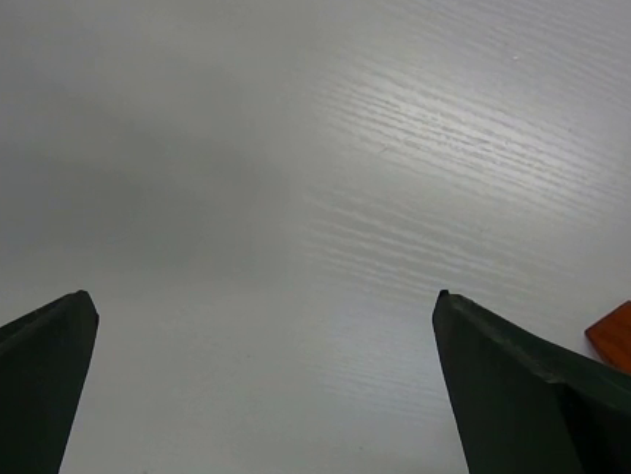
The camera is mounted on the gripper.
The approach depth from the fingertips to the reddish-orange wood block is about 6.2 centimetres.
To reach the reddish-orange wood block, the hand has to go right.
